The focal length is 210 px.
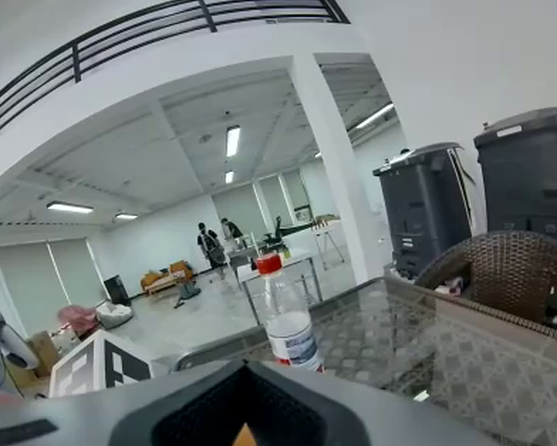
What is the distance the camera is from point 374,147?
541.0 centimetres

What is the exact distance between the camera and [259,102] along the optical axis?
9.600ft

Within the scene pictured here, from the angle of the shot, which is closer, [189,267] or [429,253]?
[429,253]

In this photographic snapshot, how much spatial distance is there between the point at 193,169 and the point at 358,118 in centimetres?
387.8

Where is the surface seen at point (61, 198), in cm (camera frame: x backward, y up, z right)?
(-254.7, 55.5, -353.8)

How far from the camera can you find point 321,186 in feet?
17.25

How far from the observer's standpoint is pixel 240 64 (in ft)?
5.65

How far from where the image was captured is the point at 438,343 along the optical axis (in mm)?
287

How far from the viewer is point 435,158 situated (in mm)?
1274

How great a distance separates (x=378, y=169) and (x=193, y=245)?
4389mm

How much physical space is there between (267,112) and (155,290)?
182.32 inches

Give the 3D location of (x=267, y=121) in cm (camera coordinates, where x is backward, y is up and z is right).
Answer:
(-358.4, 174.6, -15.2)

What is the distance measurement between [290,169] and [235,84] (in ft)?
9.78

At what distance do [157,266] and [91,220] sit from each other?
192.5 cm

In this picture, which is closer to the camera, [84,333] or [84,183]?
[84,183]

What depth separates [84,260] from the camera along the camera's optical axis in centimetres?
413.2

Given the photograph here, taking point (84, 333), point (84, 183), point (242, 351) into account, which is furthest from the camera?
point (84, 333)

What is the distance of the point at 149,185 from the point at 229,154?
73.65 inches

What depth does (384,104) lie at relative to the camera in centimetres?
420.6

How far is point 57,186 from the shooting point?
6.780 feet

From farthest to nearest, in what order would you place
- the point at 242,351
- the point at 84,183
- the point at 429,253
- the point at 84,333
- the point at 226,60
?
1. the point at 84,333
2. the point at 84,183
3. the point at 226,60
4. the point at 429,253
5. the point at 242,351

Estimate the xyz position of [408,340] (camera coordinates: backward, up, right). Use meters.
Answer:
(-0.323, -0.197, 0.237)

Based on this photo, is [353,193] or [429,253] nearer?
[429,253]
